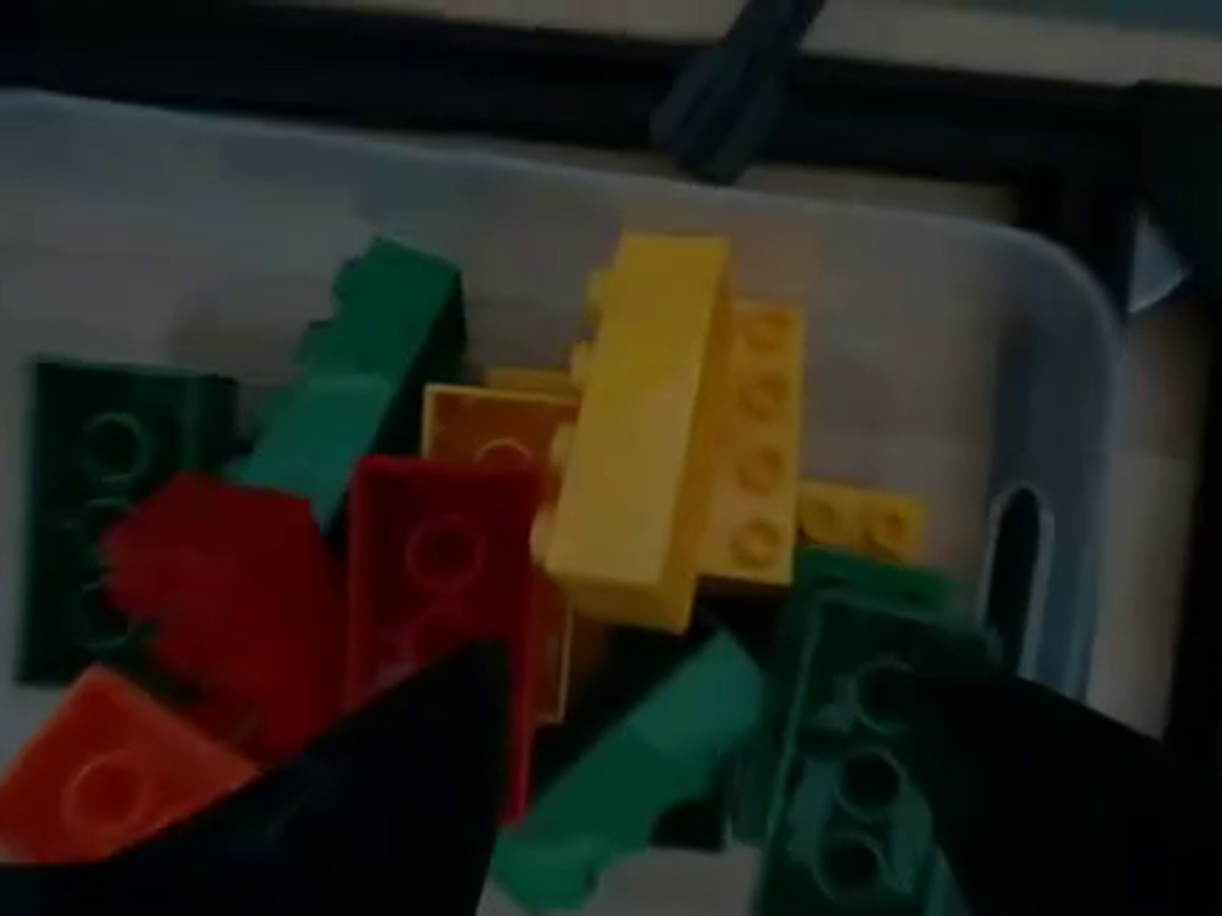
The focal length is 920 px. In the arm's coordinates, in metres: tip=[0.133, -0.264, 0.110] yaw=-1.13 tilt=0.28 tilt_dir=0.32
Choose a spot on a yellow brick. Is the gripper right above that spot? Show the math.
Yellow brick: pixel (749, 543)
Going straight down, the gripper lands at: (689, 602)
Offset right in the picture: about 0.015 m
Offset up in the picture: about 0.007 m
Picture right, in the arm's axes = (cos(yaw), sin(yaw)) = (cos(-1.13), sin(-1.13)) = (0.427, -0.904)
Picture up, in the arm's axes = (-sin(yaw), cos(yaw)) = (0.904, 0.427)
Move = offset right * picture right + offset up * picture up = 0.015 * (0.427, -0.904) + 0.007 * (0.904, 0.427) = (0.013, -0.011) m
New position = tip + move = (0.133, -0.264) + (0.013, -0.011) = (0.146, -0.275) m
Distance to move = sqrt(0.013^2 + (-0.011)^2) = 0.017 m
Lined up (within 0.02 m)? 0.017 < 0.02, so yes
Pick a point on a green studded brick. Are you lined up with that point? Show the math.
Green studded brick: pixel (131, 423)
Going straight down, the gripper lands at: (689, 602)
Offset right in the picture: about -0.103 m
Offset up in the picture: about 0.030 m
Picture right, in the arm's axes = (cos(yaw), sin(yaw)) = (cos(-1.13), sin(-1.13)) = (0.427, -0.904)
Picture up, in the arm's axes = (-sin(yaw), cos(yaw)) = (0.904, 0.427)
Move = offset right * picture right + offset up * picture up = -0.103 * (0.427, -0.904) + 0.030 * (0.904, 0.427) = (-0.017, 0.106) m
New position = tip + move = (0.133, -0.264) + (-0.017, 0.106) = (0.116, -0.158) m
Distance to move = sqrt((-0.017)^2 + 0.106^2) = 0.107 m
Lined up (within 0.02 m)? 0.107 >= 0.02, so no
